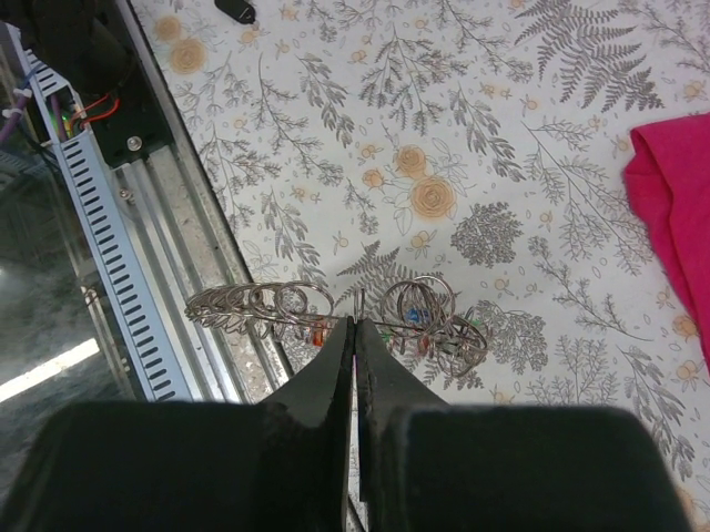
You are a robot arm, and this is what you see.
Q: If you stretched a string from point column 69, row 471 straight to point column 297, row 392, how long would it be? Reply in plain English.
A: They're about 2.1 in apart.
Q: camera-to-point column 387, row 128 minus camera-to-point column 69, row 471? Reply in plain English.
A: My estimate is 14.9 in.
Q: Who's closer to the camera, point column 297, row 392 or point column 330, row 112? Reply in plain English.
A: The nearer one is point column 297, row 392.
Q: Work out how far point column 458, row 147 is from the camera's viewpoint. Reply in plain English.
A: 15.8 in.
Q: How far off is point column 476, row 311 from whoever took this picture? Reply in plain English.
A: Roughly 14.9 in from the viewpoint.
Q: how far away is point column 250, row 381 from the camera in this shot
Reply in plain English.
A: Close to 15.3 in.
